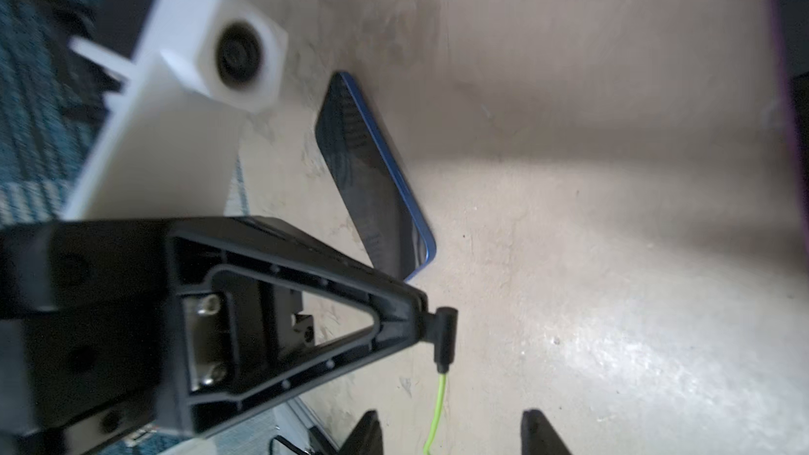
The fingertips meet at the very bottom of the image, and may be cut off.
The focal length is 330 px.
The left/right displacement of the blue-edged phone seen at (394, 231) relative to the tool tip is 4.3 cm left.
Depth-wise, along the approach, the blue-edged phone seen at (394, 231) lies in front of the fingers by 15.3 cm.
